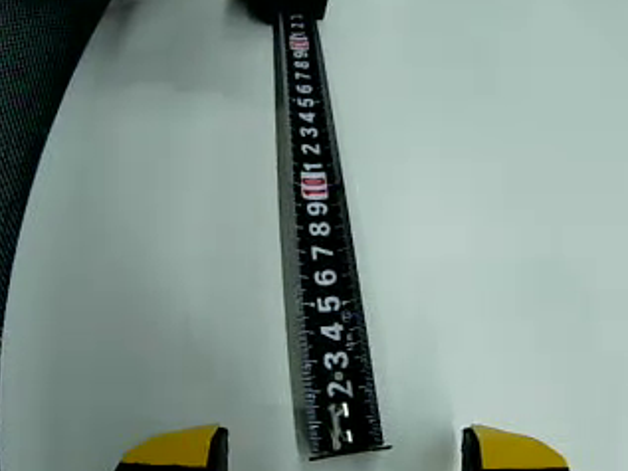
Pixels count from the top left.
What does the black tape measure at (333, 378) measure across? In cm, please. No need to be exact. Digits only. 3
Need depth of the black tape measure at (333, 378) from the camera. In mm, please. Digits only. 130
